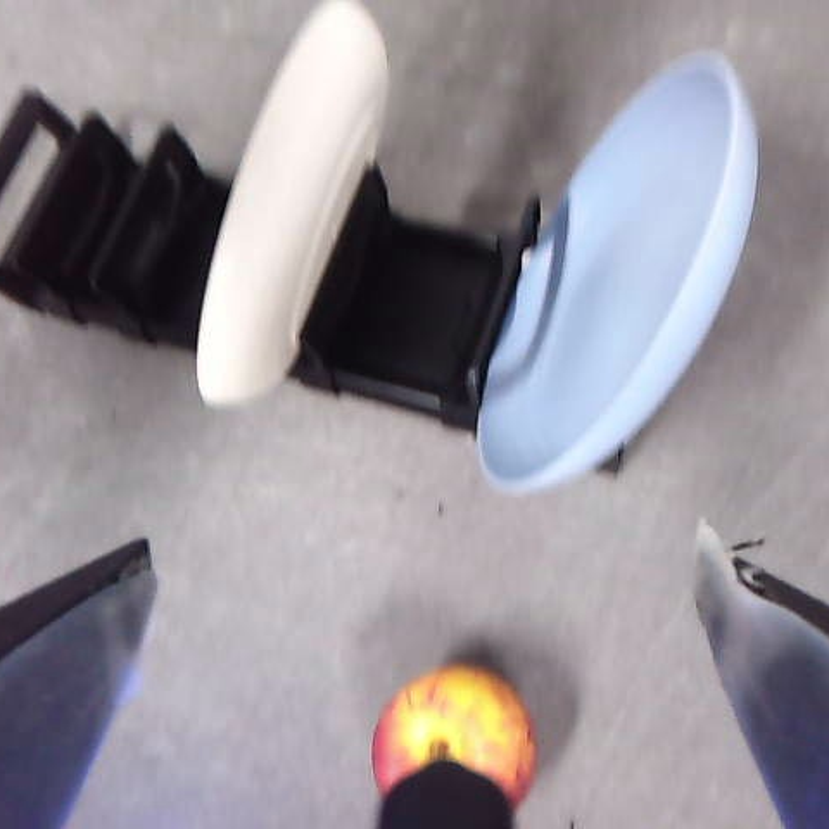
1. Sideways adjustment for the cream-white plate @ [296, 199] (cm)?
left by 5.2 cm
2. Give me the side offset to the dark-red apple, measured from the fingertips. Answer in cm.
right by 0.9 cm
3. How far across, left or right, is the blue plate @ [627, 275] from the jaws (cm)?
right by 9.0 cm
4. gripper to the black plate rack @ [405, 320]: go left or go right?
left
5. gripper pushed 9 cm where it points... still short of the cream-white plate @ [296, 199]? Write 1 for yes and 0 for no.
1
6. How far ahead, along the approach direction, is the dark-red apple from the gripper fingers (cm)?
roughly 14.5 cm
